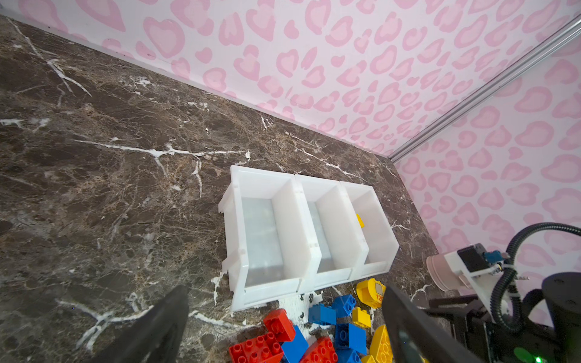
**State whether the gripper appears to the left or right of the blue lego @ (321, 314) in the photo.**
left

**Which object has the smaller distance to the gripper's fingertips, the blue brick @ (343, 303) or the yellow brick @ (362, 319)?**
the blue brick

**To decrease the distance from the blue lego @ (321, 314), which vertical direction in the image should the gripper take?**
down

